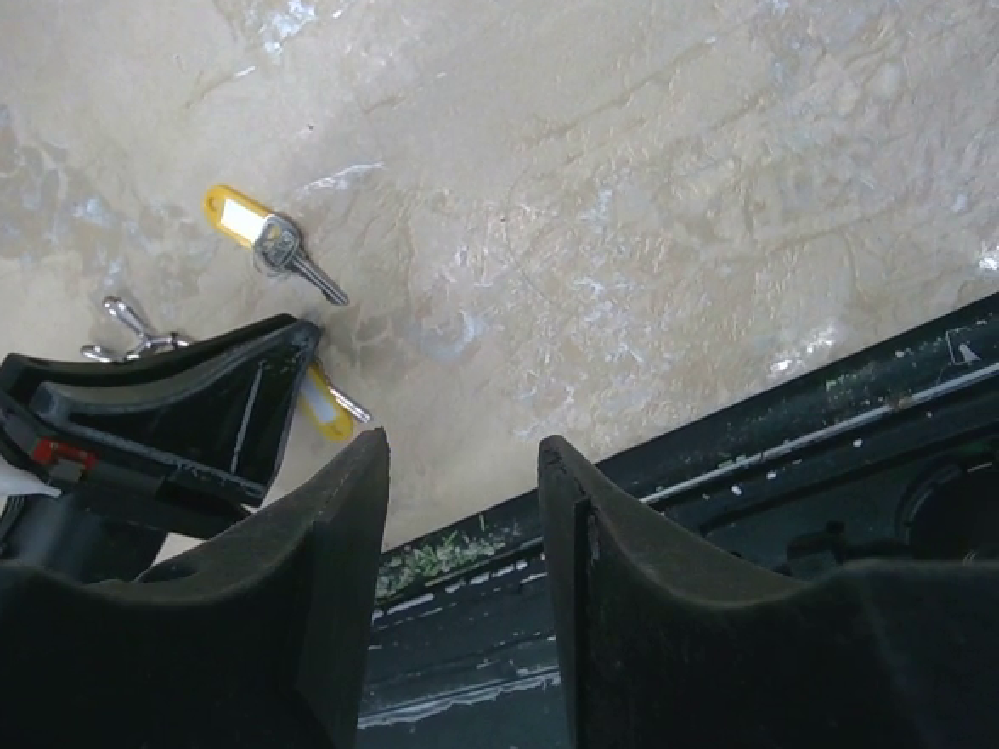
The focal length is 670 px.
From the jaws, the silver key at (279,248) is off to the left as seen in the photo.
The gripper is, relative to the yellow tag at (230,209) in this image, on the right.
